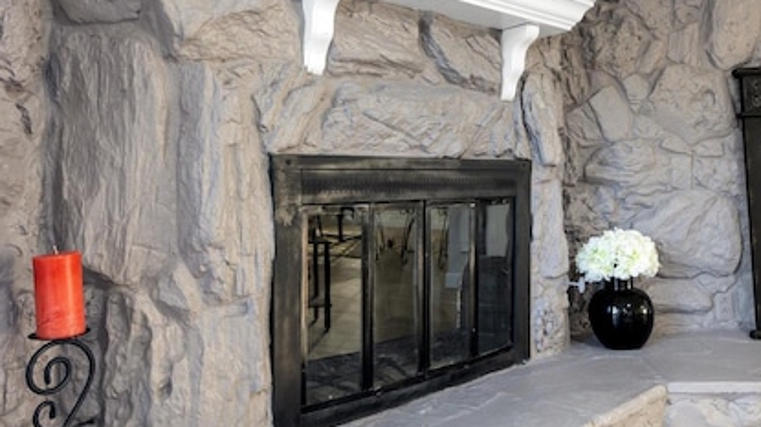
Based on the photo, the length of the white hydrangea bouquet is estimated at 1 ft.
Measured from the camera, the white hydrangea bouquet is 8 ft away.
